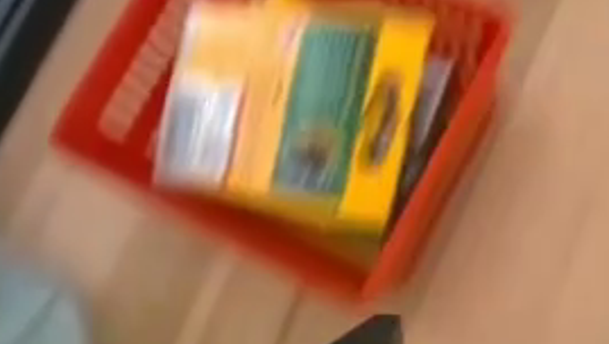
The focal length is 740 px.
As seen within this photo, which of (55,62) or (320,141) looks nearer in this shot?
(320,141)

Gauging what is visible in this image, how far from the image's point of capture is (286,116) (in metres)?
0.272

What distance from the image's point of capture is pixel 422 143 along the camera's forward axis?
0.248 meters

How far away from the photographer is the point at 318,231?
0.267m

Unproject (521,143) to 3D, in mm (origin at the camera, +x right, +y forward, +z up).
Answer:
(87, 286, 12)

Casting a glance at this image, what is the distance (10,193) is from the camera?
393mm

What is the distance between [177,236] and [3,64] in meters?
0.135

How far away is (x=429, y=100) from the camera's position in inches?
9.98

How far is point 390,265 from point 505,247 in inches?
2.59

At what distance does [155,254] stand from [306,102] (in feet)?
0.391

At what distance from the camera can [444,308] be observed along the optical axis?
0.914 feet

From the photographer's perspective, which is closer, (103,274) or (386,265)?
(386,265)

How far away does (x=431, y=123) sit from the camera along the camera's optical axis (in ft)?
0.822

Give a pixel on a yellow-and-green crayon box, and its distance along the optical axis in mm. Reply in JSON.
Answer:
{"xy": [295, 89], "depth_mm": 271}

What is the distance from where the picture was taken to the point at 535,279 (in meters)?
0.266

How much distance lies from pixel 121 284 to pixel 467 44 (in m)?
0.189

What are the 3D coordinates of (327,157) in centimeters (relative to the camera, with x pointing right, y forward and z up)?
(0.9, 25.8, 0.5)

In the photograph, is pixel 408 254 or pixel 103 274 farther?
pixel 103 274
